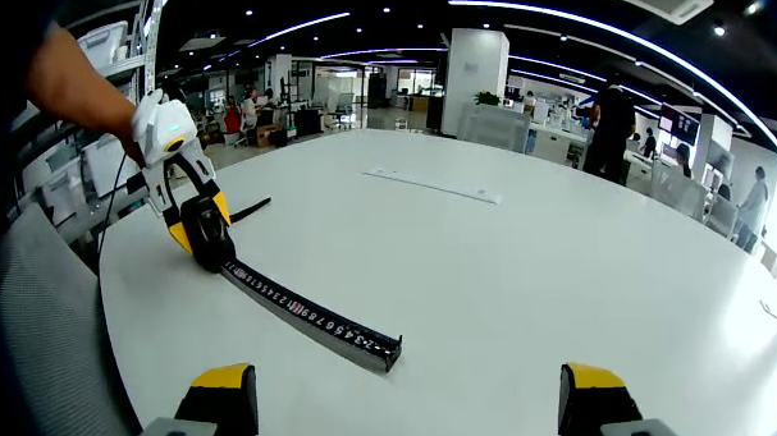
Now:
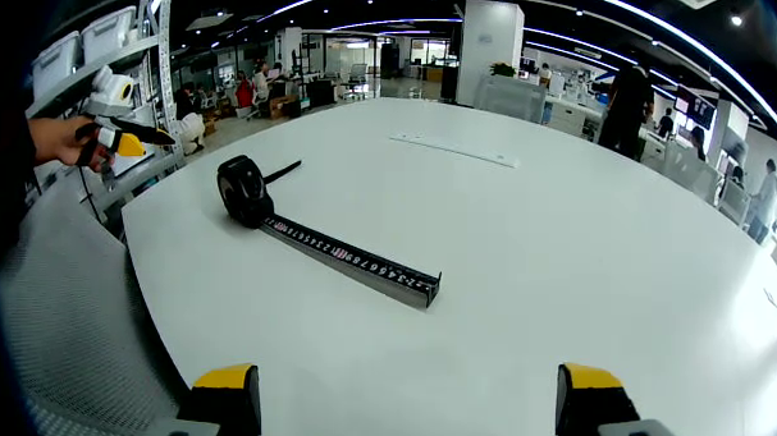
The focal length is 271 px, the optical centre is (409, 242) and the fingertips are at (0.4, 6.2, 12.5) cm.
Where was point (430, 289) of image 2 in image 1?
[389, 354]
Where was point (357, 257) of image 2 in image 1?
[313, 313]
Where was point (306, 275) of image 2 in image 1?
[263, 329]
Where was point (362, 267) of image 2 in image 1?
[318, 325]
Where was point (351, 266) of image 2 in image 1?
[306, 323]
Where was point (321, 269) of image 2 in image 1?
[278, 323]
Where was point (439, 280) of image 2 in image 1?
[400, 343]
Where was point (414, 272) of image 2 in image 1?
[373, 333]
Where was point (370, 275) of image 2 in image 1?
[326, 335]
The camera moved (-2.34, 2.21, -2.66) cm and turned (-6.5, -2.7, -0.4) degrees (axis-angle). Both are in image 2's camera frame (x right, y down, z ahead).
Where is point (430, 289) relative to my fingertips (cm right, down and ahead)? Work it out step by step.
Same point in image 1: (389, 354)
Lens distortion: too large to triangulate
Estimated depth: about 22.4 cm
Right of the camera = (x - centre x) * depth / focal length = (430 - 409) * 22.4 / 271 = 1.7 cm
Down from the camera = (y - centre y) * depth / focal length = (289 - 242) * 22.4 / 271 = 3.9 cm
Offset = (right, down, depth) - fingertips = (1.7, 3.9, 22.4) - (0.4, 6.2, 12.5) = (1.3, -2.3, 9.9) cm
Between the fingers? no
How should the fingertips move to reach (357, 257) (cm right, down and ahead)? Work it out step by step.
Same point in image 1: (313, 313)
Lens distortion: too large to triangulate
Estimated depth: about 26.1 cm
Right of the camera = (x - centre x) * depth / focal length = (357 - 409) * 26.1 / 271 = -5.0 cm
Down from the camera = (y - centre y) * depth / focal length = (257 - 242) * 26.1 / 271 = 1.4 cm
Offset = (right, down, depth) - fingertips = (-5.0, 1.4, 26.1) - (0.4, 6.2, 12.5) = (-5.4, -4.8, 13.6) cm
Between the fingers? no
